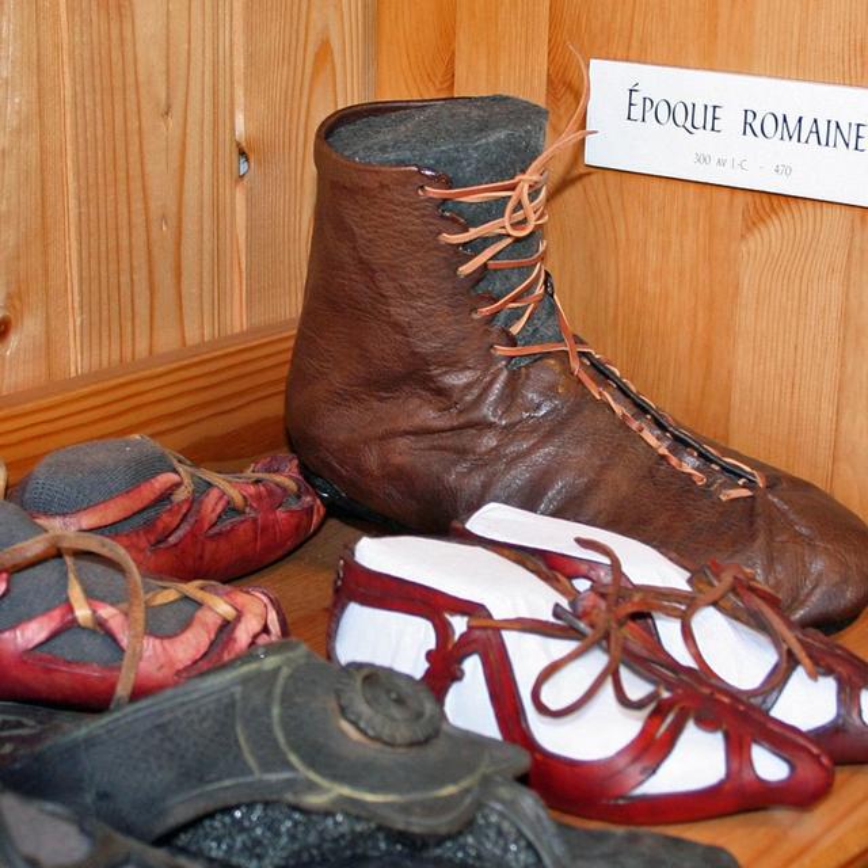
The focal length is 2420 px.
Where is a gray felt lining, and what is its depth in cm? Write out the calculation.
Position in the image: (467, 164)
Endpoints: (418, 107), (559, 338)
Size in pixels = √((559 - 418)² + (338 - 107)²) = 271 px
Actual size ≈ 12.7 cm
Distance = focal length · actual size / size in pixels = 2420 · 12.7 / 271 = 113.4 cm
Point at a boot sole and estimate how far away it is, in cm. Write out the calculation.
Position in the image: (349, 505)
Endpoints: (301, 471), (412, 532)
Size in pixels = √((412 - 301)² + (532 - 471)²) = 127 px
Actual size ≈ 6.2 cm
Distance = focal length · actual size / size in pixels = 2420 · 6.2 / 127 = 118.1 cm
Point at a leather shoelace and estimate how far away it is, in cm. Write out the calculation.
Position in the image: (543, 286)
Endpoints: (486, 185), (722, 498)
Size in pixels = √((722 - 486)² + (498 - 185)²) = 392 px
Actual size ≈ 18.4 cm
Distance = focal length · actual size / size in pixels = 2420 · 18.4 / 392 = 113.6 cm
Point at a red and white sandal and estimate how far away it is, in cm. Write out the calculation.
Position in the image: (566, 684)
Endpoints: (342, 570), (810, 802)
Size in pixels = √((810 - 342)² + (802 - 570)²) = 522 px
Actual size ≈ 20.8 cm
Distance = focal length · actual size / size in pixels = 2420 · 20.8 / 522 = 96.4 cm
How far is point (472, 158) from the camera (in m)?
1.110
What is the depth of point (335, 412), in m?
1.157
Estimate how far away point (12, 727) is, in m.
0.989
